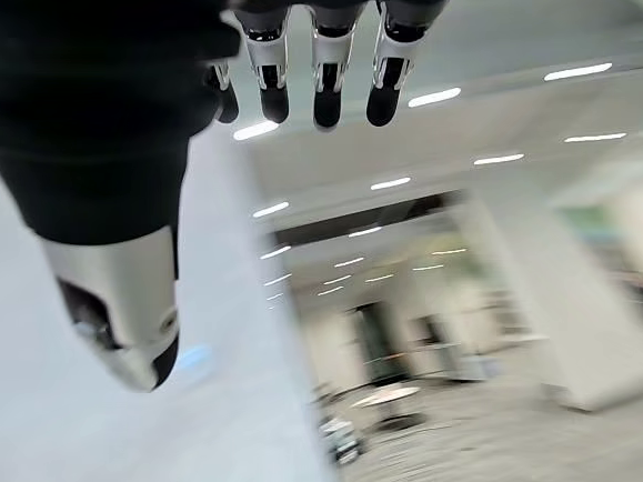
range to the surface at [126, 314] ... 3.1 inches
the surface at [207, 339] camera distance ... 24.8 inches
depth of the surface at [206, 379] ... 24.5 inches
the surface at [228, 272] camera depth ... 26.1 inches
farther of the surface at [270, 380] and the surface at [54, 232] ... the surface at [270, 380]
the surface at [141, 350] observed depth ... 3.3 inches
